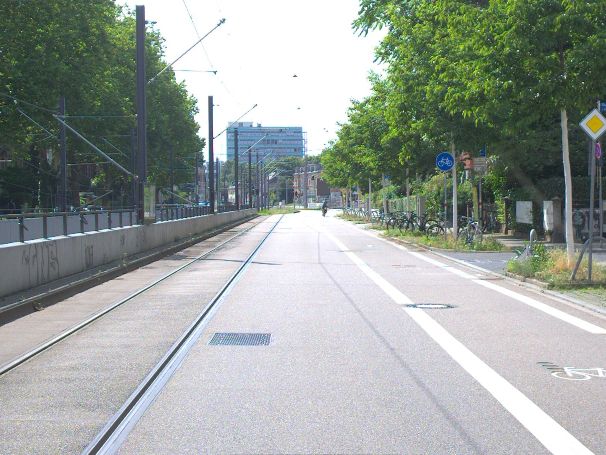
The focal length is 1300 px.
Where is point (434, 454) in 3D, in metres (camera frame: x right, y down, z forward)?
(0.80, 1.37, 7.91)

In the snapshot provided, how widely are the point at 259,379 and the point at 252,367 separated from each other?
79cm

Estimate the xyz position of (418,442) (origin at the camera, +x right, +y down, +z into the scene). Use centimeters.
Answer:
(73, 136, 827)

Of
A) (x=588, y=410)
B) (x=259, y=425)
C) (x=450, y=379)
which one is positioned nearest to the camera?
(x=259, y=425)

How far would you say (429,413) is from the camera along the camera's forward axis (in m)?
9.49

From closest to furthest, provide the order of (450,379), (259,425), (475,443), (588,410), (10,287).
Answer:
(475,443), (259,425), (588,410), (450,379), (10,287)

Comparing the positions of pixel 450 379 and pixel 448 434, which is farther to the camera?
pixel 450 379

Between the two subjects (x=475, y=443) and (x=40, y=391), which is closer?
(x=475, y=443)

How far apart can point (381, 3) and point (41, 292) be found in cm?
3136

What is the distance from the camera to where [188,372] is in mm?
11758

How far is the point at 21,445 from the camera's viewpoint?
8088 millimetres

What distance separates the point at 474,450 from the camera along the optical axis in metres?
8.14

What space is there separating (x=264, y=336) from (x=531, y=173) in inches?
1524

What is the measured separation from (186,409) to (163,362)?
289 centimetres

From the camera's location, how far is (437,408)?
9693mm

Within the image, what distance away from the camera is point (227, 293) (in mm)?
21506

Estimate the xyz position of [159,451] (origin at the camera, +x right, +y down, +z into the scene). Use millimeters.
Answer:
(-880, 1357, 7955)

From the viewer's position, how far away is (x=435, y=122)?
134ft

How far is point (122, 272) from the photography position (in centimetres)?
2609

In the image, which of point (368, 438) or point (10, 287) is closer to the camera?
point (368, 438)

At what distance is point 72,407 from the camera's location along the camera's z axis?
9532mm

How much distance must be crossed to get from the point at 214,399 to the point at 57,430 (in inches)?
66.6

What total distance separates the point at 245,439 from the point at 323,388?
2333 millimetres
